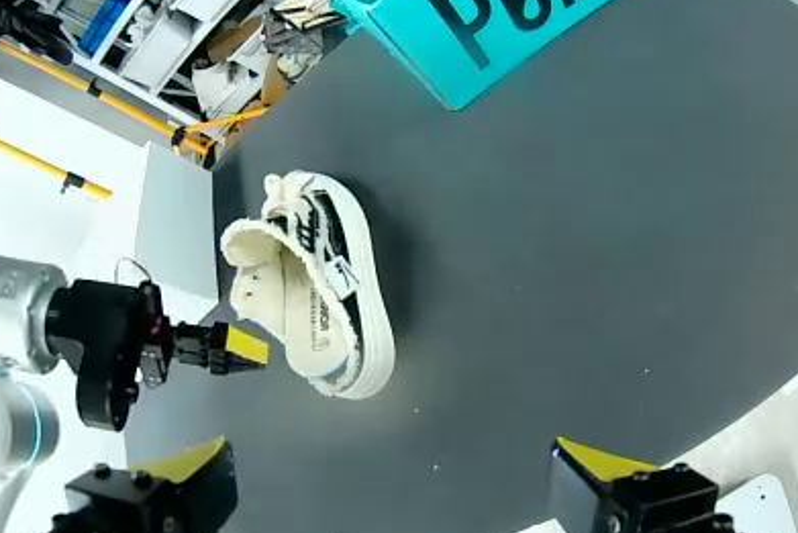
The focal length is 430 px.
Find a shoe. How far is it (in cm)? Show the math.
Pixel: (311, 293)
Endpoints: (232, 305), (375, 273)
Span in the image = √((375 - 232)² + (305 - 273)²) = 147 px
Physical span ≈ 13.5 cm
Depth = focal length · physical span / span in the image = 430 · 13.5 / 147 = 39.5 cm
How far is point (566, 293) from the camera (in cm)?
30.6
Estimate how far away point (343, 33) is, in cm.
157.7
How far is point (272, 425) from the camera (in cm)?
44.5
